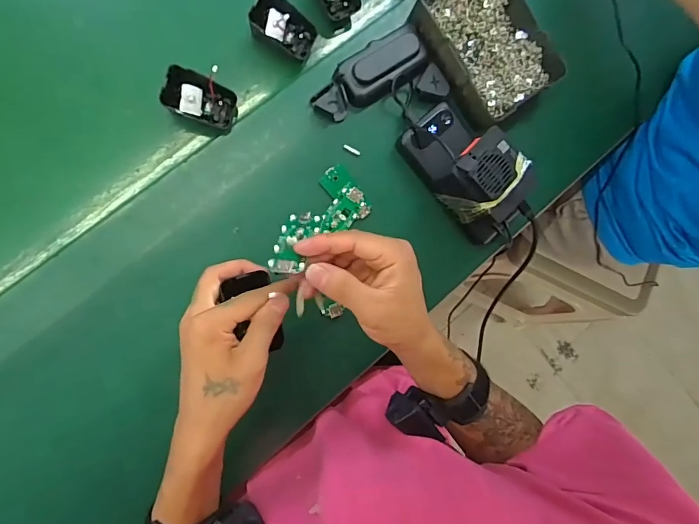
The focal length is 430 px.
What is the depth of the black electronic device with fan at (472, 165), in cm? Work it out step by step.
Endpoints: (418, 120), (507, 229)
Real size ~ 15.0 cm
Apparent size = sqrt((507 - 418)**2 + (229 - 120)**2) = 141 px
Distance from the camera = focal length * real size / apparent size = 430 * 15.0 / 141 = 45.7 cm
